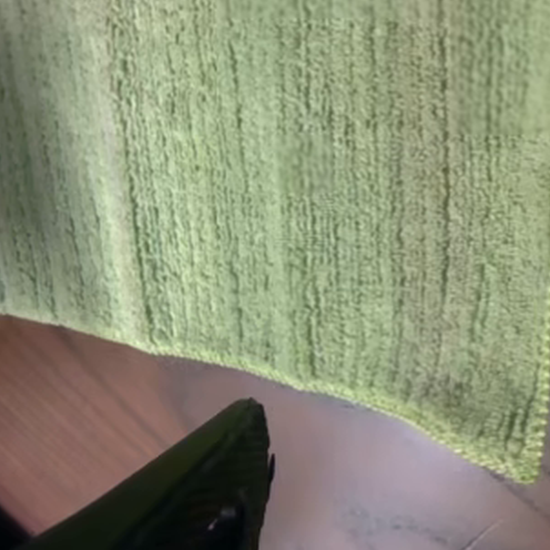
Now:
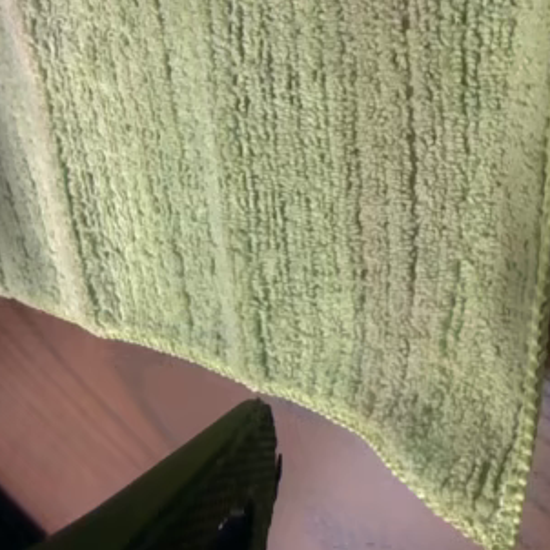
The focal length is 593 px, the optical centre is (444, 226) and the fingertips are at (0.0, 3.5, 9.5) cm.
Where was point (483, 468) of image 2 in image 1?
[511, 417]
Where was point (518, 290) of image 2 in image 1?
[533, 280]
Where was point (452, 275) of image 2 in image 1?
[478, 276]
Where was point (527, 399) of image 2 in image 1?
[544, 359]
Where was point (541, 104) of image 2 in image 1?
out of view
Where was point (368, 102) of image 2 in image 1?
[412, 144]
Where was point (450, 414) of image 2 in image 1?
[479, 385]
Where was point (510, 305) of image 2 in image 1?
[527, 292]
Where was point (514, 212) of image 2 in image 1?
[529, 222]
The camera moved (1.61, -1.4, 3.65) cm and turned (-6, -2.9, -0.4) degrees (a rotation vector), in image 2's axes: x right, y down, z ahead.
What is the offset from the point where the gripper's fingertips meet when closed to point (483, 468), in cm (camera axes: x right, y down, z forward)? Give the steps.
Match in image 1: (511, 417)
Lens distortion: small
With the camera's turn undone = (511, 417) rotated by (6, 2.9, 0.4) degrees = (538, 352)
Disparity in y = 352 - 468 = -116 px
Pixels from centre = 352 - 226 = 126 px
Depth = (focal length · move down - pixels from centre · move ahead) / disparity = (593 · (-1.4) - 126 · 3.65) / (-116) = (-830.2 - 459.9) / (-116) = -1290.1 / (-116) = 11.1 cm
Right of the camera = (x - centre x) · depth / focal length = (483 - 444) · 11.1 / 593 = 0.7 cm
Down from the camera = (y - centre y) · depth / focal length = (468 - 226) · 11.1 / 593 = 4.5 cm
From the fingertips = (right, down, depth) - fingertips = (0.7, 4.5, 11.1) - (0.0, 3.5, 9.5) = (0.7, 1.0, 1.6) cm
Would the fingertips close on that exact spot? maybe
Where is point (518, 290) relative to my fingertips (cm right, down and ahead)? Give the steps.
Match in image 1: (533, 280)
Lens distortion: small
With the camera's turn undone = (533, 280) rotated by (6, 2.9, 0.4) degrees = (563, 219)
Disparity in y = 219 - 290 = -71 px
Pixels from centre = 219 - 226 = -7 px
Depth = (focal length · move down - pixels from centre · move ahead) / disparity = (593 · (-1.4) - (-7) · 3.65) / (-71) = (-830.2 - (-25.55)) / (-71) = -804.65 / (-71) = 11.3 cm
Right of the camera = (x - centre x) · depth / focal length = (518 - 444) · 11.3 / 593 = 1.4 cm
Down from the camera = (y - centre y) · depth / focal length = (290 - 226) · 11.3 / 593 = 1.2 cm
From the fingertips = (right, down, depth) - fingertips = (1.4, 1.2, 11.3) - (0.0, 3.5, 9.5) = (1.4, -2.3, 1.8) cm
Would the fingertips close on that exact spot? no
